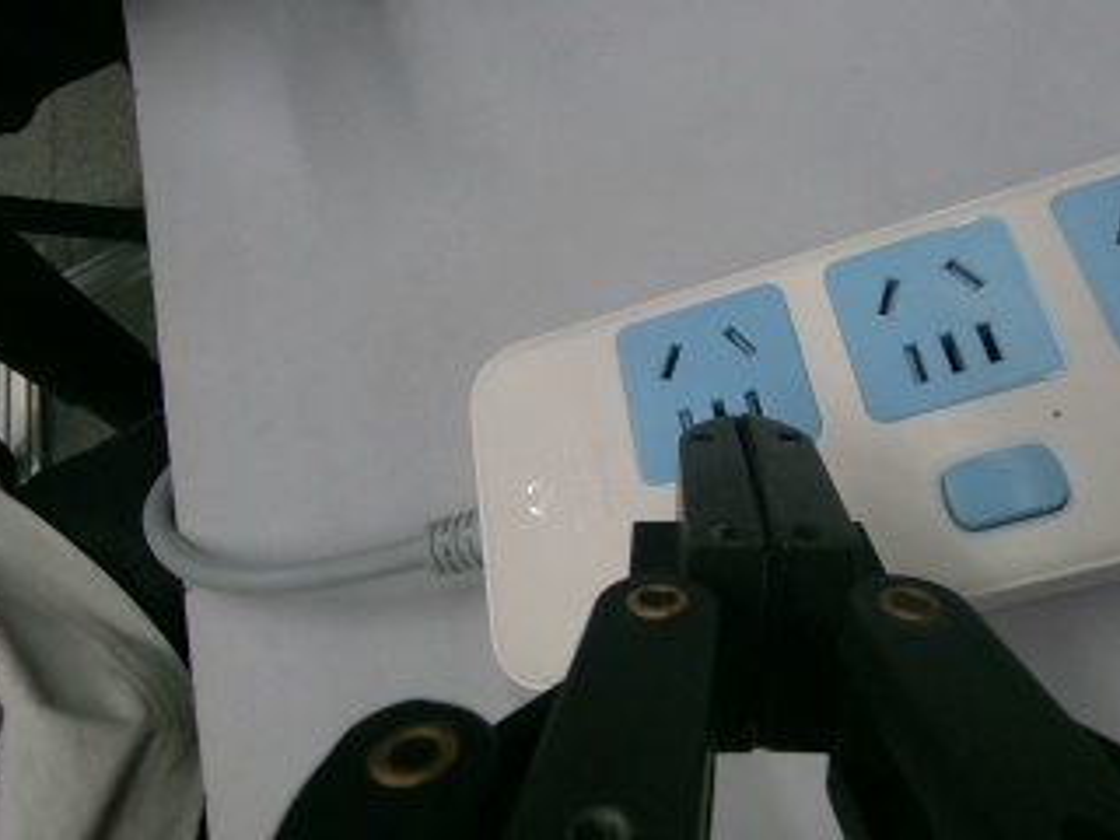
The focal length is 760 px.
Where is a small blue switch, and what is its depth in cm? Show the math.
Position in the image: (1002, 484)
Edge pixels: (945, 501), (1061, 472)
Size in the image = sqrt((1061 - 945)**2 + (501 - 472)**2) = 120 px
Physical size ~ 1.8 cm
Depth = focal length * physical size / size in the image = 760 * 1.8 / 120 = 11.4 cm
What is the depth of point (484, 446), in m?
0.153
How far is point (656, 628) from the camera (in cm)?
6.5
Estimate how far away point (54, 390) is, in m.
0.480
